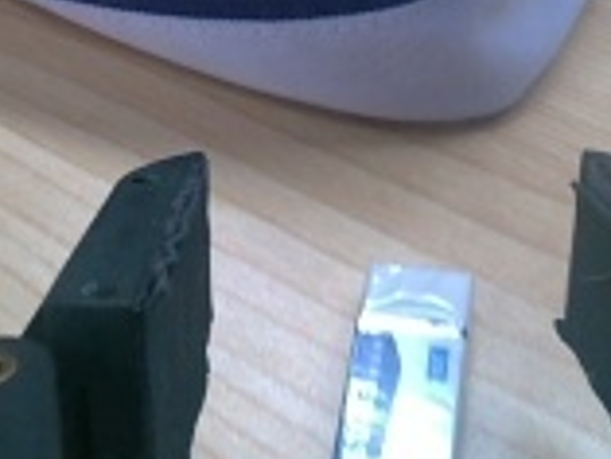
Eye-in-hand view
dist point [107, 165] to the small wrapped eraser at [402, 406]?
It's about 8.4 cm.

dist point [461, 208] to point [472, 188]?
It's about 0.5 cm.

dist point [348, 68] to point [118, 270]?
It's about 8.5 cm.

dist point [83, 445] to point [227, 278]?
It's about 8.3 cm.

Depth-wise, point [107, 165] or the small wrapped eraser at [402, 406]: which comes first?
I'd say the small wrapped eraser at [402, 406].

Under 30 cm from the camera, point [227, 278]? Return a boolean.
True

